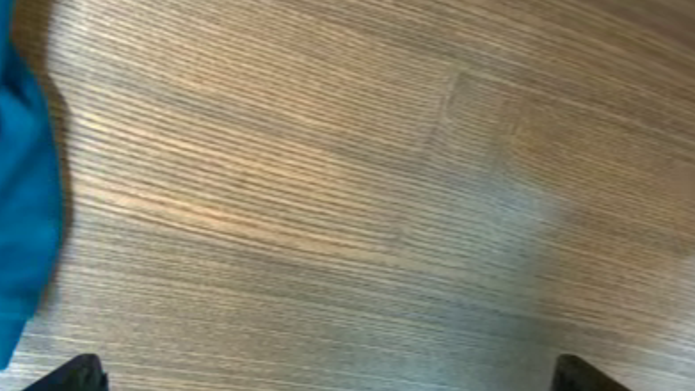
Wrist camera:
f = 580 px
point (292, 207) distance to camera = 0.248 meters
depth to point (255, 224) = 0.245 meters
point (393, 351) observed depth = 0.280 meters
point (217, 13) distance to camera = 0.221 meters
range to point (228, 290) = 0.249 meters
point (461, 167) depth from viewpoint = 0.267 meters
